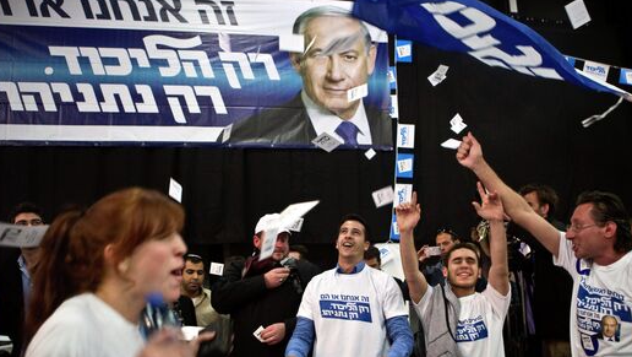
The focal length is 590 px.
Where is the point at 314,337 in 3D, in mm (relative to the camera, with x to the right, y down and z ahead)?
(-10, 937, 3465)

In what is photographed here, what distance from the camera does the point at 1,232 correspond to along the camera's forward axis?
2.02 meters

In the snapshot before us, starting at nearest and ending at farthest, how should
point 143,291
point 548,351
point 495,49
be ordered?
point 143,291 → point 495,49 → point 548,351

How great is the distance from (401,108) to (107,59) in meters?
3.31

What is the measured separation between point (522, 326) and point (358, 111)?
299 centimetres

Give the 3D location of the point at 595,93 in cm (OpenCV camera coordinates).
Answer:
(360, -109, 745)

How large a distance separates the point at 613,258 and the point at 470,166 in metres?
0.83

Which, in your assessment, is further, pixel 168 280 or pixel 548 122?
pixel 548 122

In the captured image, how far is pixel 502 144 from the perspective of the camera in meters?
7.14

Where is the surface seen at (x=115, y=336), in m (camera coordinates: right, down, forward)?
(-0.47, 0.37, 1.40)

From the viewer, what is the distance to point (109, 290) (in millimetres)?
1455

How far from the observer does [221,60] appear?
6.49 meters

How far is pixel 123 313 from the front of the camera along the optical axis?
1463mm

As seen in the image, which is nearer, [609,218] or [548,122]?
[609,218]

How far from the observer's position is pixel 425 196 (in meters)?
6.79

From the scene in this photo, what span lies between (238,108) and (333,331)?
3.67 m

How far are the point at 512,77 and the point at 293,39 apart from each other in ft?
9.30

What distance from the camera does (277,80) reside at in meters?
6.57

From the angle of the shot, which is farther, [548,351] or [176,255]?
[548,351]

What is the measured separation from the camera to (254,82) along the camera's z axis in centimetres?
652

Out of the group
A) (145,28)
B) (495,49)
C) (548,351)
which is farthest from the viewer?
(145,28)

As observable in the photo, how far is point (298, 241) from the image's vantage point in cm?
641

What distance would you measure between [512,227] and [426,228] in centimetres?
246
